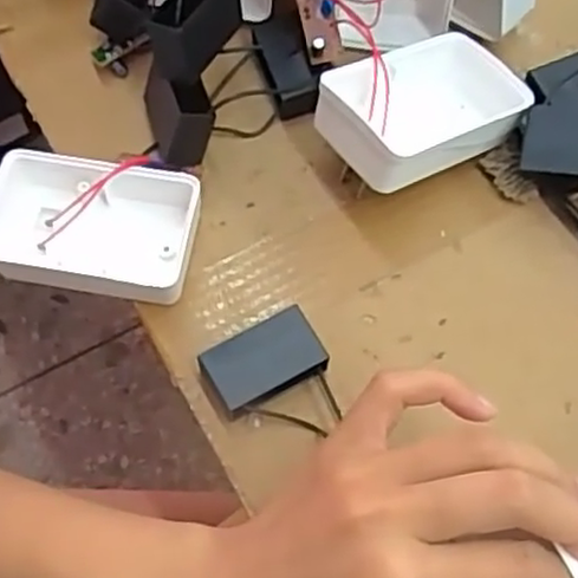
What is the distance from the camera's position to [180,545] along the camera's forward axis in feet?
0.960

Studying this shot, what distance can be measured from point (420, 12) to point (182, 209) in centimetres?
16.1

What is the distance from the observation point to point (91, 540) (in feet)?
0.972

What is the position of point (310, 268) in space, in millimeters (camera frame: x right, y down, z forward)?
(9, -8, 362)

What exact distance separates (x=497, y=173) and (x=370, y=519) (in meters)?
0.198

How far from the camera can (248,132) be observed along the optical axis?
393 mm

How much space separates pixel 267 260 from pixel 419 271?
6.9 centimetres

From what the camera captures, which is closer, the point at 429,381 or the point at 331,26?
the point at 429,381

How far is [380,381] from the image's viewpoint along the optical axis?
27.4 cm

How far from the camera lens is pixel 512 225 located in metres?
0.370

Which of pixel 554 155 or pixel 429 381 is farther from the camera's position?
pixel 554 155

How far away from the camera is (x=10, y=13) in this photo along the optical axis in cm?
41.6

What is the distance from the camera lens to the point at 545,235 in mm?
368

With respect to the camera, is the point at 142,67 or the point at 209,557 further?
the point at 142,67

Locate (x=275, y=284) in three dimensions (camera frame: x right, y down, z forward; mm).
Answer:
(-6, -1, 359)

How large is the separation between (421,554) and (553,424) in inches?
4.75

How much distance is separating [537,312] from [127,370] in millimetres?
848

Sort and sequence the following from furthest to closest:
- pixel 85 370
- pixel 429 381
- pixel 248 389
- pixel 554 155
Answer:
1. pixel 85 370
2. pixel 554 155
3. pixel 248 389
4. pixel 429 381

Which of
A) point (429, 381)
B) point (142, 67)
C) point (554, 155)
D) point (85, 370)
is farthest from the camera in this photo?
point (85, 370)

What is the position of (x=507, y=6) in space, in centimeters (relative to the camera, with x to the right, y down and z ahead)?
(10.1, -12.9, 38.3)

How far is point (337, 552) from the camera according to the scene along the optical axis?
244 millimetres

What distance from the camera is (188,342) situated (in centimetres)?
34.8

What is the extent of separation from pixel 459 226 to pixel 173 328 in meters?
0.139
